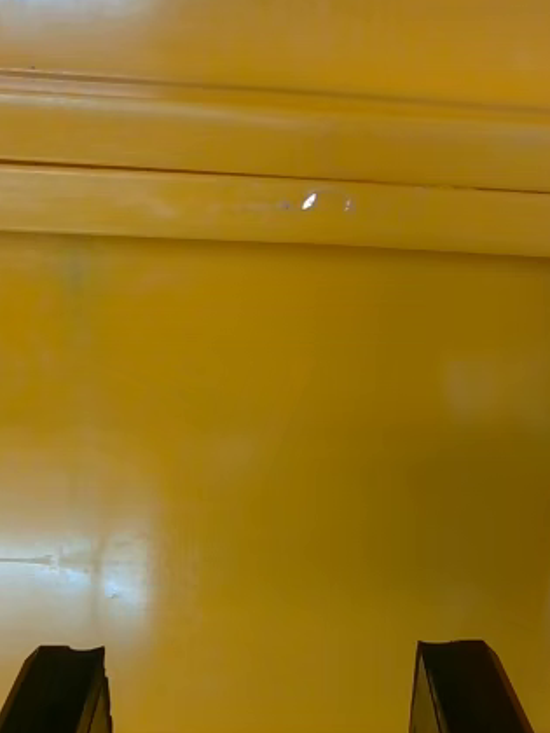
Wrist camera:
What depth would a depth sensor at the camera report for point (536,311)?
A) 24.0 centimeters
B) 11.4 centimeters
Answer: A)
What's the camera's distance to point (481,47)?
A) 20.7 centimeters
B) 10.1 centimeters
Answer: A)
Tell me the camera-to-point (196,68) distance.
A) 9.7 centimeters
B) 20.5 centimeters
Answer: B)
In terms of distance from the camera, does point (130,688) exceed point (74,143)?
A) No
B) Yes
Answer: B)
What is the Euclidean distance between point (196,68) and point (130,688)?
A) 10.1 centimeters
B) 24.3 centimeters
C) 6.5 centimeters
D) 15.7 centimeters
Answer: B)
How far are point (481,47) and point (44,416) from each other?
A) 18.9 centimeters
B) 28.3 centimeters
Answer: A)
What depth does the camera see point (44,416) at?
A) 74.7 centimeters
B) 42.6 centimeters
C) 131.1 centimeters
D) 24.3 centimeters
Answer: D)
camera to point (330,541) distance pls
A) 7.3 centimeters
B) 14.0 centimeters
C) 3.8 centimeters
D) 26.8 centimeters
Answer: D)
